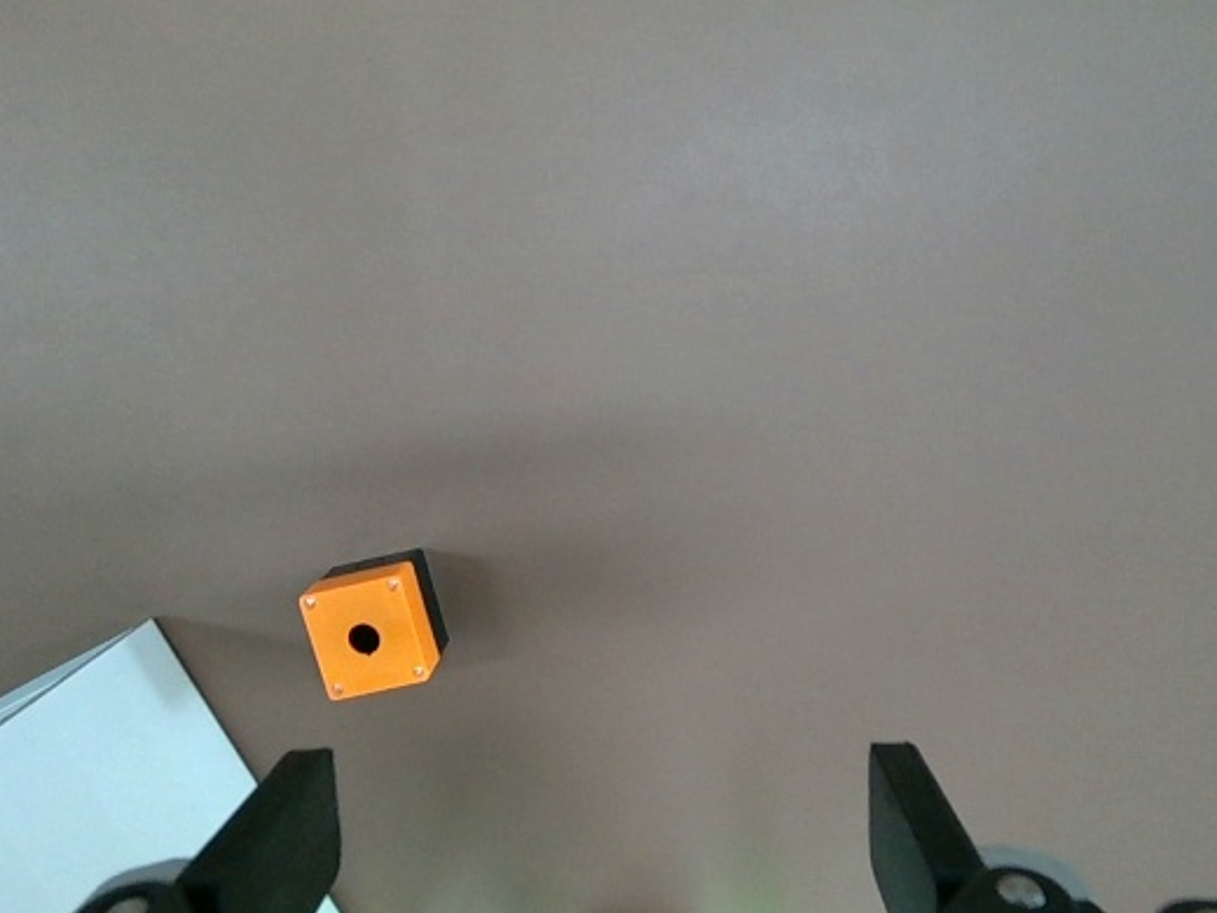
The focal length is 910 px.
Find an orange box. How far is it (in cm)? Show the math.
Position in the image: (373, 623)
Opposite edges: (312, 643), (438, 608)
Span in the image = √((438 - 312)² + (643 - 608)²) = 131 px
Actual span ≈ 8.7 cm
Depth = focal length × actual span / span in the image = 910 × 8.7 / 131 = 60.4 cm
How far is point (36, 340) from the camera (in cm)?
64.0
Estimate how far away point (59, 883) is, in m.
0.50
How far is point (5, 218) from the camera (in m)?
0.62
